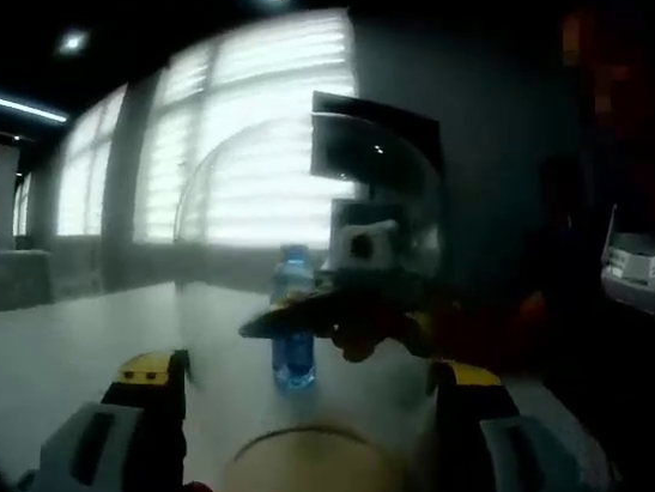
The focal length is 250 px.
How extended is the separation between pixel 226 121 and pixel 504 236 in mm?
1861

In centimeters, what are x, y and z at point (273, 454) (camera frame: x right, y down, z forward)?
(-4.8, 19.8, 17.5)

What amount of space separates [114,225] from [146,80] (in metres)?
1.544

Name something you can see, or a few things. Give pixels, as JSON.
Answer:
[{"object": "Mizone bottle", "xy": [295, 363]}, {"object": "counter", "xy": [32, 356]}]

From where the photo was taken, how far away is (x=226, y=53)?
4.972 feet

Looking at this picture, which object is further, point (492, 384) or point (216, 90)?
point (216, 90)

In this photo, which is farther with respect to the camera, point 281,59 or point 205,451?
point 281,59

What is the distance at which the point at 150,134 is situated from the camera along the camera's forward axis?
5.365ft

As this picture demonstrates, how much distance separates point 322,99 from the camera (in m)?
0.884

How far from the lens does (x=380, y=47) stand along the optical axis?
50.76 inches

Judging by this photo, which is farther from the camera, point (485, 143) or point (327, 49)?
point (327, 49)

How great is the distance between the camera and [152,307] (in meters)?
0.627

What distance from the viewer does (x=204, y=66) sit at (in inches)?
61.14

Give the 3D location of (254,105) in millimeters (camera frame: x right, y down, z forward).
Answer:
(-479, -947, 1465)

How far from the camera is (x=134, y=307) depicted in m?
0.593

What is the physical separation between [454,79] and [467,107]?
22.1 cm

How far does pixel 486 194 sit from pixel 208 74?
215.4 cm

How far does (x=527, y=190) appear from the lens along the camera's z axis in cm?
105.6
